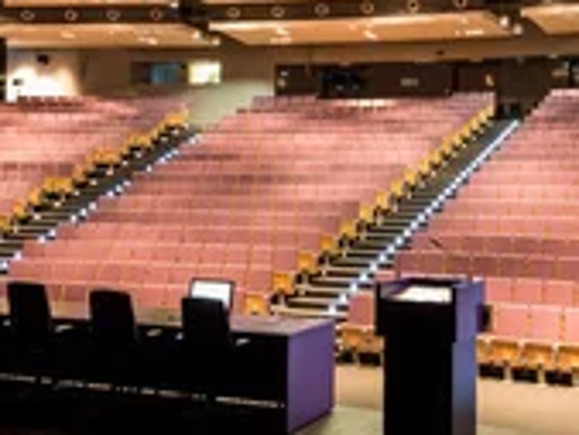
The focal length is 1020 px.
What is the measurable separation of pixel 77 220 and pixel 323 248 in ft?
11.1

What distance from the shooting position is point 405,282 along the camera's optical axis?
182 inches

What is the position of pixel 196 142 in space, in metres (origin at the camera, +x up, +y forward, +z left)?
(1.02, 13.88, 1.21)

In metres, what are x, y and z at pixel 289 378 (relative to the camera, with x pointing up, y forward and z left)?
(-0.76, 4.86, -0.01)

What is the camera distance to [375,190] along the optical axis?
10.2 meters

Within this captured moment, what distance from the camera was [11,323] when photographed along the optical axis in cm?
548

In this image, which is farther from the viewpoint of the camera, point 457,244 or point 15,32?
point 15,32

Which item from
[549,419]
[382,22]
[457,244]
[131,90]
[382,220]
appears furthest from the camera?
[131,90]

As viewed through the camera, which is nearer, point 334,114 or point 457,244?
point 457,244

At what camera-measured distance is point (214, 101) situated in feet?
59.3

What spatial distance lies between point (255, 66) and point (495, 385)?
1223 cm

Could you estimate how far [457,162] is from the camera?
12.0m

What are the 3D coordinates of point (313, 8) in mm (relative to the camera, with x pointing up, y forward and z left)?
(3001, 14615, -374)

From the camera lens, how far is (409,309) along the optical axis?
437 cm

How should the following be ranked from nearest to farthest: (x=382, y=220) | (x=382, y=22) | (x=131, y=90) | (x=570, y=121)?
(x=382, y=220)
(x=570, y=121)
(x=382, y=22)
(x=131, y=90)

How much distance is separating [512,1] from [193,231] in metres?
6.25

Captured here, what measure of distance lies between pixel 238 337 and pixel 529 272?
3224 millimetres

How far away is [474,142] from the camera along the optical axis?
12922 millimetres

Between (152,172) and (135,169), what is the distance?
1069 mm

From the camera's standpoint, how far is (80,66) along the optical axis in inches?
732

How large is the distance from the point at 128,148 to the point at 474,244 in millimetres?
6796

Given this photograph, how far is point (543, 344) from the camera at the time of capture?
253 inches
